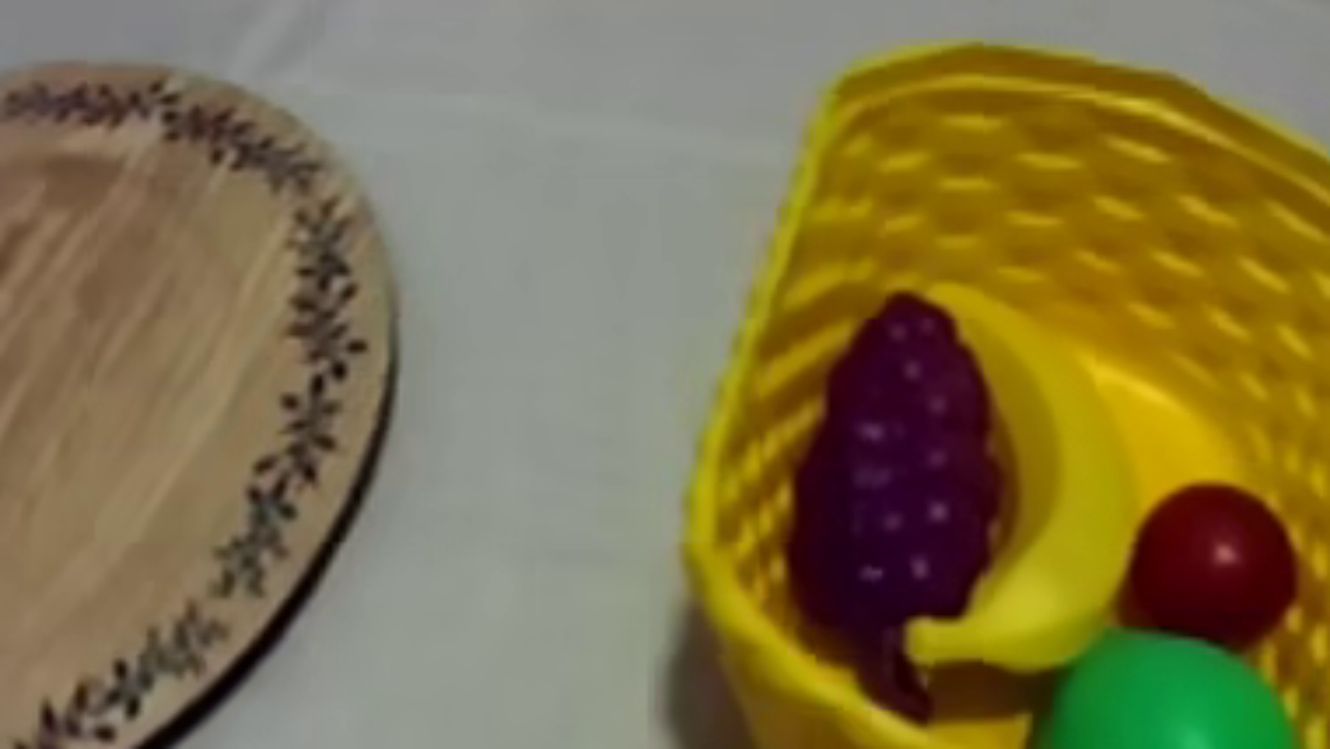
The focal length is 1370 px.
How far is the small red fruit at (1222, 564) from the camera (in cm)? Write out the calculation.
Physical span ≈ 4.4 cm
Endpoints: (1139, 542), (1295, 585)
Span in pixels = √((1295 - 1139)² + (585 - 542)²) = 162 px
Depth = focal length × physical span / span in pixels = 1370 × 4.4 / 162 = 37.2 cm
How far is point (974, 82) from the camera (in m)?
0.353
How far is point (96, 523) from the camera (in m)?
0.337
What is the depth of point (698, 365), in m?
0.404
